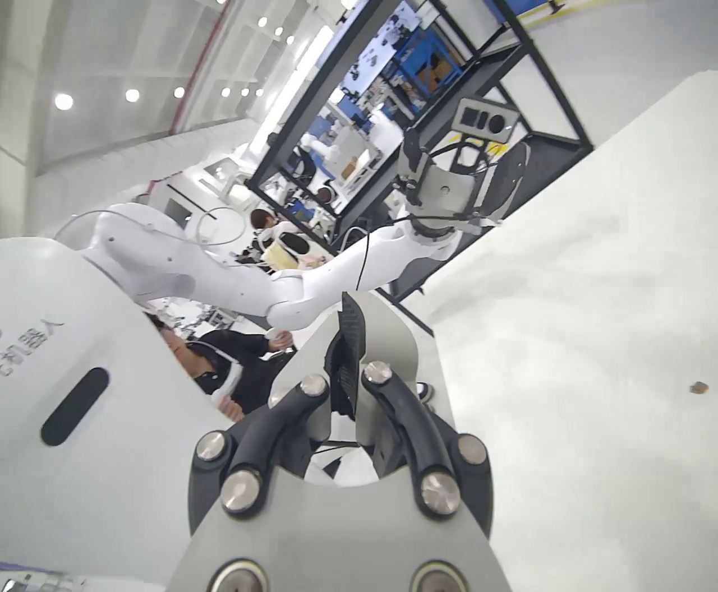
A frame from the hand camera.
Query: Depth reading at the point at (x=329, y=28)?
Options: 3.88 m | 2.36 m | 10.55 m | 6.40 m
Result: 3.88 m
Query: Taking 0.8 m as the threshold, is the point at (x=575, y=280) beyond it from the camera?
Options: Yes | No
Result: No
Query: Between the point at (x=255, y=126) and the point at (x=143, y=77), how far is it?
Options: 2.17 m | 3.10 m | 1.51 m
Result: 2.17 m
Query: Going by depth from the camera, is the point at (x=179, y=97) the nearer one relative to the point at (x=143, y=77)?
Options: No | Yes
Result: No
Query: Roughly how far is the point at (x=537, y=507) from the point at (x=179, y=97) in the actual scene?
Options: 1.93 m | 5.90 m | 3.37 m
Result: 5.90 m
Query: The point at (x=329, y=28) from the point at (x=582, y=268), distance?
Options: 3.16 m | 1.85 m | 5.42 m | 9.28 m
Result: 5.42 m
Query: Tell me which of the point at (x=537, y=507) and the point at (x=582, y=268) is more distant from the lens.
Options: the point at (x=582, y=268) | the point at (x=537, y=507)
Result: the point at (x=582, y=268)
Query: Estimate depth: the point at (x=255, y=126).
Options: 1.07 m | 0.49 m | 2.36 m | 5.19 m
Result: 5.19 m
